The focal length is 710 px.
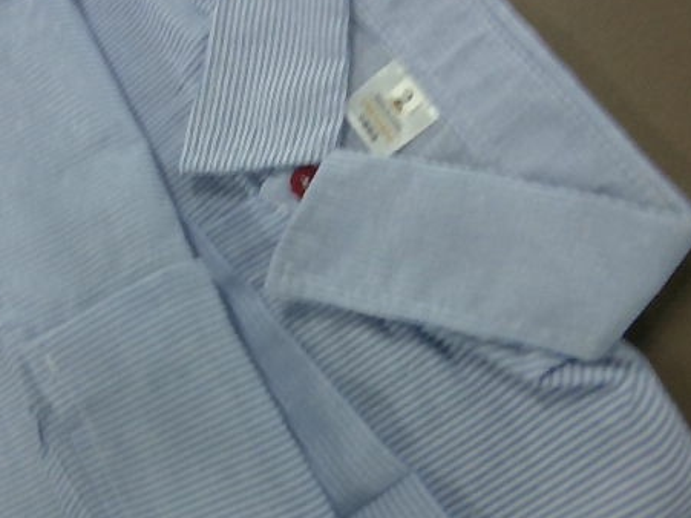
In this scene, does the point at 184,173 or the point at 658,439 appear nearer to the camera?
the point at 658,439

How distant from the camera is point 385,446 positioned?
0.682ft

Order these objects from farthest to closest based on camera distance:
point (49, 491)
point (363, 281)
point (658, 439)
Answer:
point (49, 491), point (363, 281), point (658, 439)

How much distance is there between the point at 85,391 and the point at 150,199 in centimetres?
6.9

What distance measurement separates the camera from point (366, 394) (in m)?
0.21

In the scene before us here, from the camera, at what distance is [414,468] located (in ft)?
0.67

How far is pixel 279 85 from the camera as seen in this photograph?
0.24 metres

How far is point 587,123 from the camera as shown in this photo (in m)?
0.21

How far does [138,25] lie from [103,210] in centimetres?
7.1

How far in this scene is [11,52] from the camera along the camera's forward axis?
272 millimetres

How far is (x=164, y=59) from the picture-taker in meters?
0.25

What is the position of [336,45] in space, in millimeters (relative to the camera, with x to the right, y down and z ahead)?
(-3, -70, 232)

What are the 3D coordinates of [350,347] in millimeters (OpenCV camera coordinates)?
(1, 26, 214)

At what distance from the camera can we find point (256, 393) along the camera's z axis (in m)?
0.22

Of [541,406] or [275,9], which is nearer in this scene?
[541,406]

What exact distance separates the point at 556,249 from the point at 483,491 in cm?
6.9

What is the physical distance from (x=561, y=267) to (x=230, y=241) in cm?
10.3

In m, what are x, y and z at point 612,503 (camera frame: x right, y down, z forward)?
(0.068, 0.063, 0.189)

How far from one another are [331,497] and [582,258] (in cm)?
9.9

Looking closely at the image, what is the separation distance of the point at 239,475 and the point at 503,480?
0.08 metres

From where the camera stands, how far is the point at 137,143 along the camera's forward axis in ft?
0.80

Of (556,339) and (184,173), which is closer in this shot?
(556,339)

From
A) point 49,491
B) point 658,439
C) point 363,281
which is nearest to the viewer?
point 658,439
